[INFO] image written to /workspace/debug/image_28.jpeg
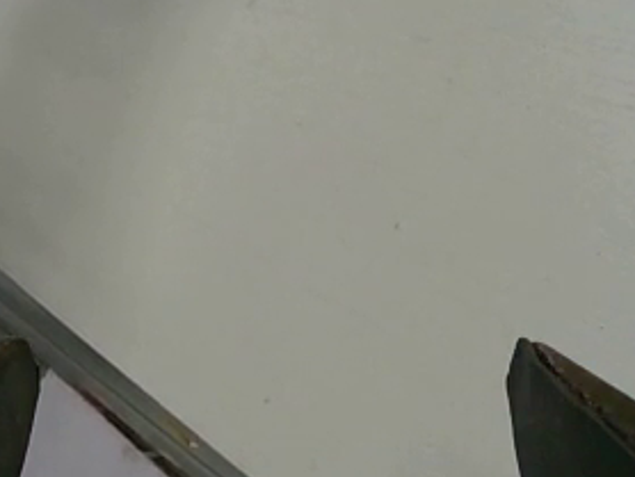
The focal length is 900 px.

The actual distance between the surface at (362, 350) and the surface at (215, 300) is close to 92 millimetres.
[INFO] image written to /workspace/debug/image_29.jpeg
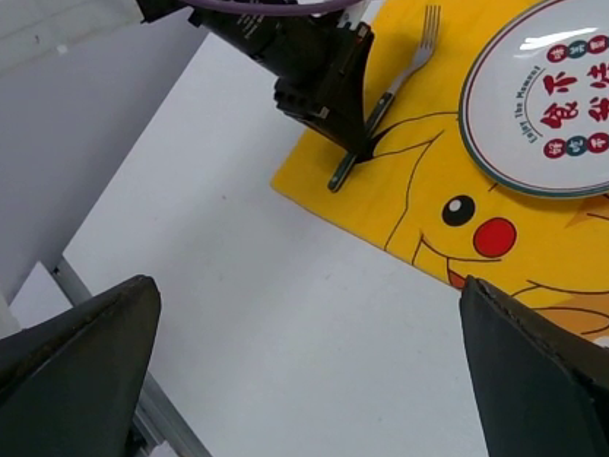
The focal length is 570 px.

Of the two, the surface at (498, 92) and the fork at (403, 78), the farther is the fork at (403, 78).
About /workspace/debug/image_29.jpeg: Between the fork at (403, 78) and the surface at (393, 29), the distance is 75 millimetres.
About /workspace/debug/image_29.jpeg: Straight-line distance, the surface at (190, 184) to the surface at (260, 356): 275 millimetres.
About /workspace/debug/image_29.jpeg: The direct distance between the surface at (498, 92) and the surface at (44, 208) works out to 677 millimetres.
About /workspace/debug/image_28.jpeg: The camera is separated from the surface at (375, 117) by 386 millimetres.
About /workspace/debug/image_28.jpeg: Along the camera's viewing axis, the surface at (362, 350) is 378 millimetres out.
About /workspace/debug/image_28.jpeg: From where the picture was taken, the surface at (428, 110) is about 369 millimetres away.
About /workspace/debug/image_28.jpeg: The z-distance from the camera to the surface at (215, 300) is 438 millimetres.
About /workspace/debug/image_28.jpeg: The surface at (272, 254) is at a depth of 416 millimetres.
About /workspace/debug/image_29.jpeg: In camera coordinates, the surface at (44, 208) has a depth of 869 millimetres.
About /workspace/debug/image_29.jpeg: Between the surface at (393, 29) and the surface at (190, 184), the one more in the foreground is the surface at (393, 29).
